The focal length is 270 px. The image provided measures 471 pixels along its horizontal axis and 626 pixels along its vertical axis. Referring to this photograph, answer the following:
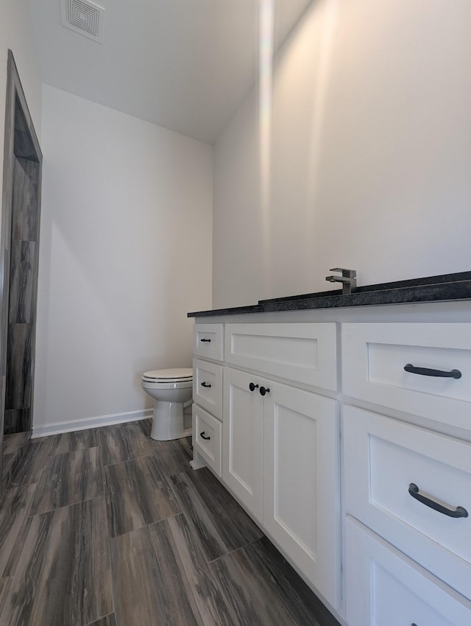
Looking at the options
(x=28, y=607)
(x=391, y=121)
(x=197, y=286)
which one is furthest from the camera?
(x=197, y=286)

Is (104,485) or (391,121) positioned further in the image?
(104,485)

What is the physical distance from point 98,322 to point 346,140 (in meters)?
2.00

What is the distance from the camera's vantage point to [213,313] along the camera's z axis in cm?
126

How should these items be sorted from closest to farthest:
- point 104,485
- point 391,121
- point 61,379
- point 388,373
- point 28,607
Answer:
point 388,373 < point 28,607 < point 391,121 < point 104,485 < point 61,379

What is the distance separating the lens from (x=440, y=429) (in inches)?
18.3

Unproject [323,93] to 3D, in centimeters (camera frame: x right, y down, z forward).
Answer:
(45, -112, 138)

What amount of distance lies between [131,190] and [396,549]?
8.36ft

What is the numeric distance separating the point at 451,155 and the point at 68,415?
2.56 metres

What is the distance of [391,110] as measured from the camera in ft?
3.53

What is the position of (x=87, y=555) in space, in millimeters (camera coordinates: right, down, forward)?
(-512, 836, 927)

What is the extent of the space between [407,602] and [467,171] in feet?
3.73

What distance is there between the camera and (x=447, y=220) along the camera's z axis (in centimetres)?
91

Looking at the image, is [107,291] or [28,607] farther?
[107,291]

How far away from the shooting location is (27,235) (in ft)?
5.90

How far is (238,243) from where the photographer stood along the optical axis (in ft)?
6.97

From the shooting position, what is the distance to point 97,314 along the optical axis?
6.85 ft

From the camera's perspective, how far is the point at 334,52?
1.32 meters

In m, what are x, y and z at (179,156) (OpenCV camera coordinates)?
(-0.51, -1.43, 2.46)

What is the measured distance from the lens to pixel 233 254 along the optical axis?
2.19 meters

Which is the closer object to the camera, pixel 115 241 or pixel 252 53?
pixel 252 53

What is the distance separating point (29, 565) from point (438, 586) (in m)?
1.17

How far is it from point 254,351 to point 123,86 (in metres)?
2.24
